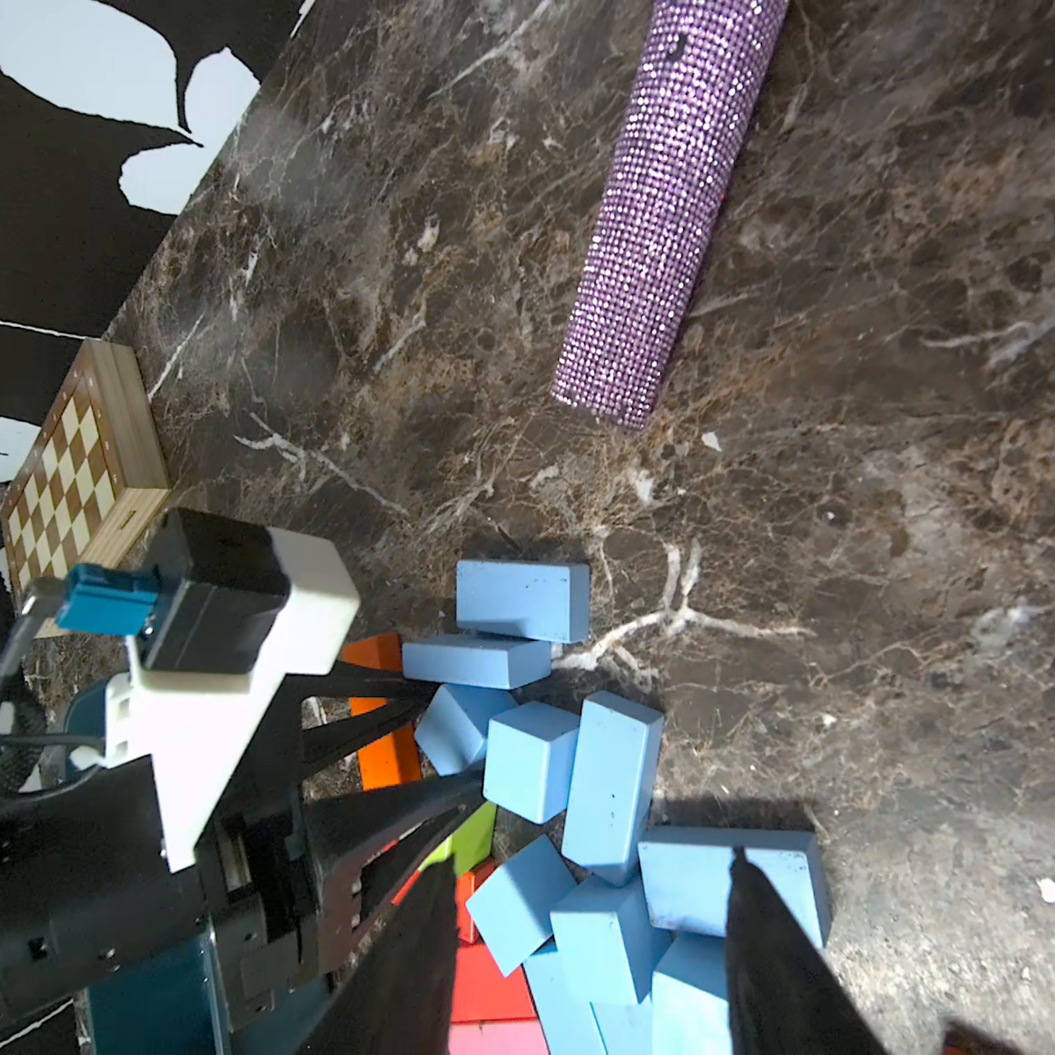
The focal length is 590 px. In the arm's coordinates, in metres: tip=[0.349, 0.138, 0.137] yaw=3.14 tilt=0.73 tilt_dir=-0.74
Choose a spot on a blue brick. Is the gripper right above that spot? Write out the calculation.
Blue brick: pixel (621, 731)
Going straight down, the gripper lands at: (797, 705)
Gap right in the image ≈ -0.060 m
Gap up in the image ≈ -0.014 m
Image right, in the arm's axes = (cos(yaw), sin(yaw)) = (cos(3.14), sin(3.14)) = (-1.000, 0.002)
Image up, in the arm's axes = (-sin(yaw), cos(yaw)) = (-0.002, -1.000)
Move = gap right × image right + gap up × image up = -0.060 × (-1.000, 0.002) + (-0.014) × (-0.002, -1.000) = (0.060, 0.014) m
New position = tip + move = (0.349, 0.138) + (0.060, 0.014) = (0.409, 0.152) m
Distance to move = √(0.060² + 0.014²) = 0.062 m
Lined up (within 0.02 m)? 0.062 ≥ 0.02, so no
